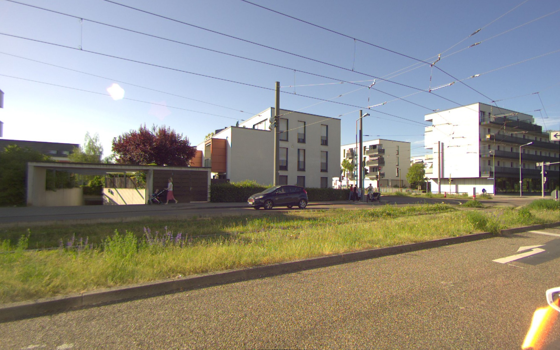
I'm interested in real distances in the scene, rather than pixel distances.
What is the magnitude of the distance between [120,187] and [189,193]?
10296mm

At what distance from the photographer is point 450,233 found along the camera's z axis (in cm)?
736

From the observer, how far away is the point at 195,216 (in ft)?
39.7

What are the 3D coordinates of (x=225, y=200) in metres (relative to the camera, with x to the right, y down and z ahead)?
(-4.26, 1.70, 21.69)

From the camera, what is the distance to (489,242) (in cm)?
701

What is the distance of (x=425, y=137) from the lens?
62.1 m

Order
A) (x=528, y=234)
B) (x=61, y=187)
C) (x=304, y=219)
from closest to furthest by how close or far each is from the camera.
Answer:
(x=528, y=234), (x=304, y=219), (x=61, y=187)

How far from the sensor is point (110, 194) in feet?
92.7

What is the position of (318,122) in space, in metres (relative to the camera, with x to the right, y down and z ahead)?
(4.16, -5.98, 32.47)

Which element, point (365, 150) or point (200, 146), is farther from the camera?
point (365, 150)

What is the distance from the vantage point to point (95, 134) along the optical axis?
5275 centimetres

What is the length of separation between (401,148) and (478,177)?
87.3 feet

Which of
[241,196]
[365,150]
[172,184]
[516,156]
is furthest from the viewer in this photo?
[365,150]

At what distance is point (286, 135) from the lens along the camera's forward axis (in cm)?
3017

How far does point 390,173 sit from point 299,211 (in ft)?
226

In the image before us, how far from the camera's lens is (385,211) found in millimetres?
13552

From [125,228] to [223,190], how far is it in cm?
1448

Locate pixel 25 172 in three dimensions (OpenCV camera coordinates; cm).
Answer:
(-1621, -27, 1812)

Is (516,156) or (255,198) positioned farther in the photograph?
(516,156)

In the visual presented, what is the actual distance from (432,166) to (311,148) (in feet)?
132

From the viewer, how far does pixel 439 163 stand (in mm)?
58984

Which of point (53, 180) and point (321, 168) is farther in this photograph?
point (321, 168)

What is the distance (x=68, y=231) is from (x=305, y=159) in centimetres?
2508
